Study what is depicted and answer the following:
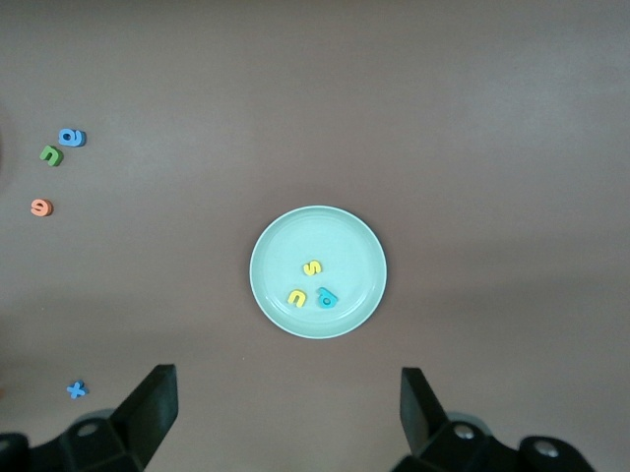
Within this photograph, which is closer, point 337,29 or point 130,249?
point 337,29

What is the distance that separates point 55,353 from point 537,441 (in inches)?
28.09

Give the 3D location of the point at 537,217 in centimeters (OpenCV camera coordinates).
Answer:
(32.4, -2.9, 55.5)

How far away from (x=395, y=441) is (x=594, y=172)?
0.509 meters

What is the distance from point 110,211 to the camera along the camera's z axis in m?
0.573

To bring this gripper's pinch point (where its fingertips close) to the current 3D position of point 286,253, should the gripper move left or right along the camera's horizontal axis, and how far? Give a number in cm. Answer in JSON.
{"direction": "left", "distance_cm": 3.4}

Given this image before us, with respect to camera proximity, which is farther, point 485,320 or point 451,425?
point 485,320

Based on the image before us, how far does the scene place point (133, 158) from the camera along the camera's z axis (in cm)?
56.0

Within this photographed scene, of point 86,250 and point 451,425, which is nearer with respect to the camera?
point 451,425

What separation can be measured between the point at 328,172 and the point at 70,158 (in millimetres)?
385

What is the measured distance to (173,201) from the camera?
56.8 cm

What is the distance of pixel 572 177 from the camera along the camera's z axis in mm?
545

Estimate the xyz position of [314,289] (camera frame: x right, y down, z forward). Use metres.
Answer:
(-0.004, 0.078, 0.575)

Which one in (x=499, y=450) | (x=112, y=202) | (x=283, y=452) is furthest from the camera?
(x=283, y=452)

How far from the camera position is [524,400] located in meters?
0.595

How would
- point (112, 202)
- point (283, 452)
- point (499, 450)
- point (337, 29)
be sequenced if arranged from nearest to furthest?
1. point (499, 450)
2. point (337, 29)
3. point (112, 202)
4. point (283, 452)

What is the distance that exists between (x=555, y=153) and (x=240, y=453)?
675 millimetres

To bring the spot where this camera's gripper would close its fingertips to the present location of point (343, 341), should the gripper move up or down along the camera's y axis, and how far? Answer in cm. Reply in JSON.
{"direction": "down", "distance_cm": 10.2}

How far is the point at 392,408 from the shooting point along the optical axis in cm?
60.4

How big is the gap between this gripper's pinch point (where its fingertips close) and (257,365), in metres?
0.468

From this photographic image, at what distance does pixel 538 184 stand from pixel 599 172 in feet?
0.287

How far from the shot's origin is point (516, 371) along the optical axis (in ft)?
1.931

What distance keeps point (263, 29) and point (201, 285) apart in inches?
15.14

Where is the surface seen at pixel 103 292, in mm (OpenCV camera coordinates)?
(-334, 86, 592)

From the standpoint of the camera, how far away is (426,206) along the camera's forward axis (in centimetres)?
55.7

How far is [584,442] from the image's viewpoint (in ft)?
1.971

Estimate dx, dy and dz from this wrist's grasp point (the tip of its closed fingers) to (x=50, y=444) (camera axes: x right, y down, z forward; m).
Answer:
(-0.063, -0.002, -0.059)
